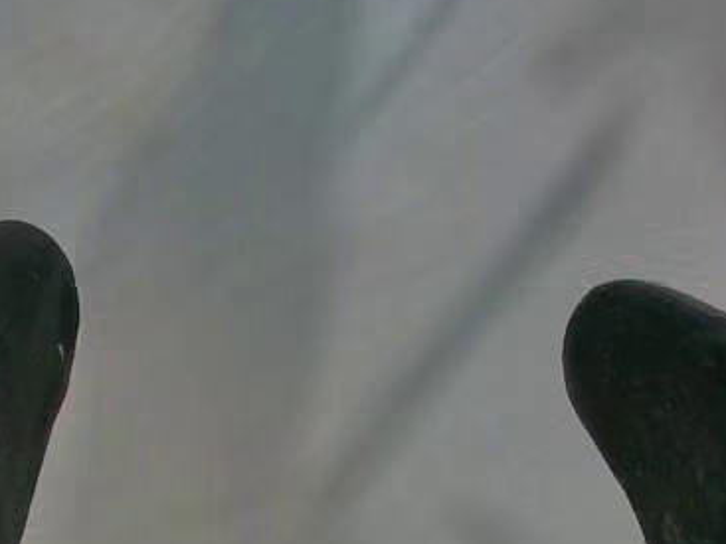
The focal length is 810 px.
How far does the spot at pixel (390, 299) lie from the point of view of this shot (centimeters)?
Answer: Depth: 19.9 centimetres.
Tell me how far into the scene the spot at pixel (507, 297) sits, measured from the camera. Answer in centimeters.
Answer: That's 21.2 centimetres.
How far from the camera would you say the spot at pixel (697, 402) is (centimeters)?
Answer: About 8.2 centimetres from the camera.
Distance of the spot at pixel (208, 214) from the lens (centimeters)?
Answer: Around 16.8 centimetres.
How far into the scene is the spot at pixel (499, 101), counting from the camera (centimeters)?
Answer: I'd say 18.0 centimetres.
Say the depth of the spot at pixel (471, 4). Answer in centimeters.
Answer: About 16.4 centimetres from the camera.
